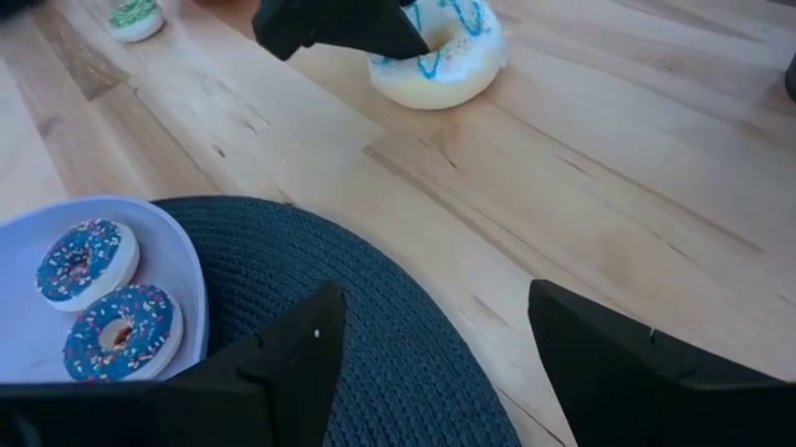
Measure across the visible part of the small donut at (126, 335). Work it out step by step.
Actual span ≈ 4.8 cm
Opposite edges: (70, 332), (182, 332)
Apparent span = 182 − 70 = 112 px
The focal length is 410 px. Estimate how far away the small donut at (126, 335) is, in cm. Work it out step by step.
Distance from the camera = focal length × actual span ÷ apparent span = 410 × 4.8 ÷ 112 = 17.6 cm
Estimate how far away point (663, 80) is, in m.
0.222
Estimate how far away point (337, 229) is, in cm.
20.5
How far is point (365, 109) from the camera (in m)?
0.257
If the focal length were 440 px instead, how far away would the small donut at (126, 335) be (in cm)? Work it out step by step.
Distance from the camera = focal length × actual span ÷ apparent span = 440 × 4.8 ÷ 112 = 18.9 cm
